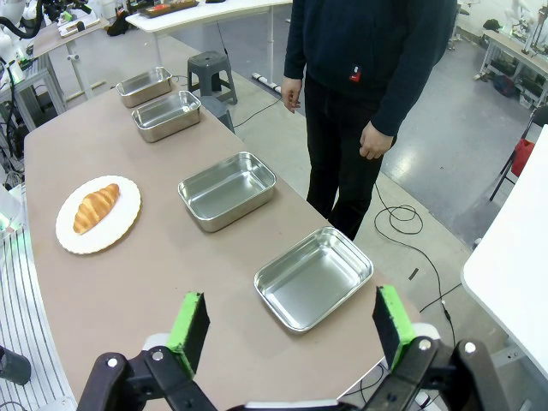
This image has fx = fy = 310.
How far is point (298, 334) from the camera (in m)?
0.484
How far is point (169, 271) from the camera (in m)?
0.554
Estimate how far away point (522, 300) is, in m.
0.508
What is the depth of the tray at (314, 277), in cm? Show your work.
Real size ≈ 13.2 cm
Edges: (290, 249), (338, 306)
Size in pixels = √((338 − 290)² + (306 − 249)²) = 75 px
Depth = focal length × real size ÷ size in pixels = 310 × 13.2 ÷ 75 = 54.6 cm
